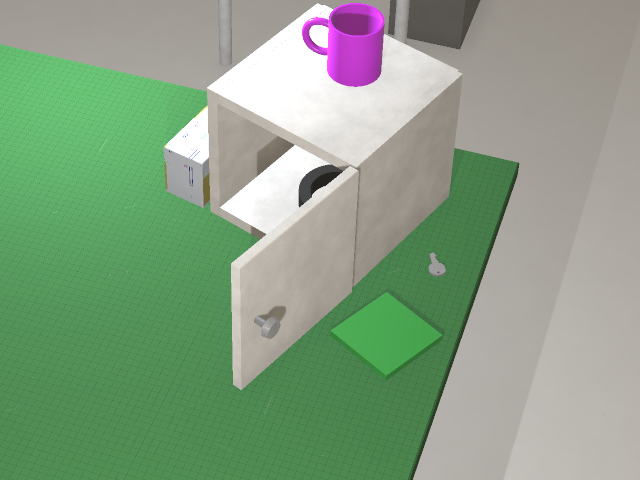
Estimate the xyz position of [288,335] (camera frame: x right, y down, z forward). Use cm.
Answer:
(-4.0, 12.1, 208.7)

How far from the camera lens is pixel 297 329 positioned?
2100mm

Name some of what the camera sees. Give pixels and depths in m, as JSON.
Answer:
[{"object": "tile", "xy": [386, 335], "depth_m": 2.116}, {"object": "key", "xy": [436, 266], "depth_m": 2.215}]

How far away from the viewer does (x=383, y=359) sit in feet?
6.846

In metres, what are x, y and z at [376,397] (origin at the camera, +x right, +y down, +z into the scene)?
(0.071, 0.197, 2.055)

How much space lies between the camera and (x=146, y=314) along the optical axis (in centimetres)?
214.4

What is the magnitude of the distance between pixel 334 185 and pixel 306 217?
0.061 metres

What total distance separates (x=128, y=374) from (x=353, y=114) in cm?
43.7

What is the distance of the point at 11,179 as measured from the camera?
2.319m

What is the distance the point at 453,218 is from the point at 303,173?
8.71 inches

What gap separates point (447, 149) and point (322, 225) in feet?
0.978

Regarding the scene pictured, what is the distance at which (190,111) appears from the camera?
243.4 centimetres

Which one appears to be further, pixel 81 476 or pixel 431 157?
pixel 431 157

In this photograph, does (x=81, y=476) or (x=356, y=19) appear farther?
(x=356, y=19)

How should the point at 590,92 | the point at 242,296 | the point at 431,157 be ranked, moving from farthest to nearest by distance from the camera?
1. the point at 590,92
2. the point at 431,157
3. the point at 242,296

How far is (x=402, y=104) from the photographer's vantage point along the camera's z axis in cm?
211.5

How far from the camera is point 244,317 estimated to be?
6.452 feet

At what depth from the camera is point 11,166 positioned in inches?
92.06
